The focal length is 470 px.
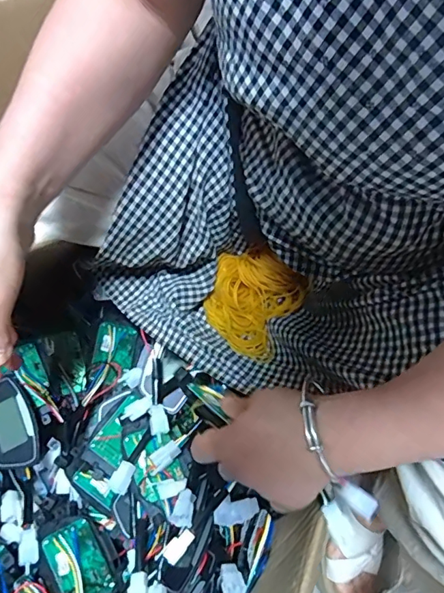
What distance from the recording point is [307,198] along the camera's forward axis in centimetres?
35.4

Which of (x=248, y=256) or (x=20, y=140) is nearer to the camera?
(x=20, y=140)

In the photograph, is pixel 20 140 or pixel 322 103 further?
pixel 20 140

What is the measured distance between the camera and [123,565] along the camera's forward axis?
1.596ft

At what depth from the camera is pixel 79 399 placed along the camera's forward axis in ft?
1.875

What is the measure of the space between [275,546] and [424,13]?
438mm

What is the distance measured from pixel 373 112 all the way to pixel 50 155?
0.750 ft

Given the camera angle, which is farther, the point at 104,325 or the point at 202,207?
the point at 104,325

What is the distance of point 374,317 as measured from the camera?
0.429 metres

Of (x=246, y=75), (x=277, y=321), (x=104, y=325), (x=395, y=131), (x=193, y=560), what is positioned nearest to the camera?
(x=395, y=131)

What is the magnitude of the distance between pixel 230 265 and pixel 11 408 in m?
0.297

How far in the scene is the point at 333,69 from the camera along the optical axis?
252 mm

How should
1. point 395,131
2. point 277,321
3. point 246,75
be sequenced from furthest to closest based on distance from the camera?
point 277,321
point 246,75
point 395,131

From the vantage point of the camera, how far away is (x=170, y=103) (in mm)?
461

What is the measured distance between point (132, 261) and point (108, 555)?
312 millimetres

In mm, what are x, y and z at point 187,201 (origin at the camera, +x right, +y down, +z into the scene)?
(-34, -95, 479)

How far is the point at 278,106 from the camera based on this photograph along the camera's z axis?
11.40 inches

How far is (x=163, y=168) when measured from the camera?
0.465 metres

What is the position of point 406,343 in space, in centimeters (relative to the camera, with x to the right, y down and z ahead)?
(15.7, 4.0, 39.2)

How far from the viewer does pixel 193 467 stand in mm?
485

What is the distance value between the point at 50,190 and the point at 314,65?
8.47 inches

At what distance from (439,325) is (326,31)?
24.0 centimetres

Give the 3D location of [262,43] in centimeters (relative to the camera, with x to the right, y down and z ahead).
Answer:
(2.3, -14.3, 27.0)
